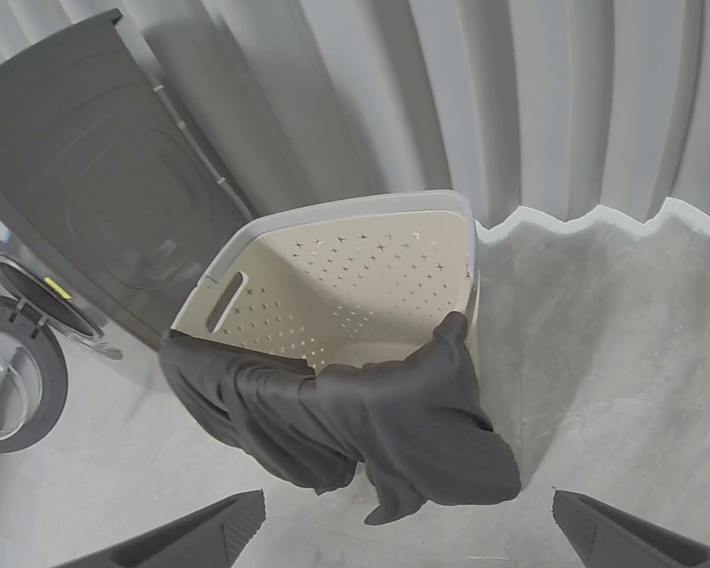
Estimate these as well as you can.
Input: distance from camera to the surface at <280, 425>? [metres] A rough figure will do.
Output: Roughly 0.32 m.
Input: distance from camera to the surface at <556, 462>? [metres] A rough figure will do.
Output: Roughly 0.37 m.
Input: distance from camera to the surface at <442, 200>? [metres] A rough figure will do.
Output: Roughly 0.36 m.
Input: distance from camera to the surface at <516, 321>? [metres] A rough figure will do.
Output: Roughly 0.58 m.
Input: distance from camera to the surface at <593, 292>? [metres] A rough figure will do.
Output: Roughly 0.55 m.
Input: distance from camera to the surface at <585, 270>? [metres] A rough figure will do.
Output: Roughly 0.60 m.
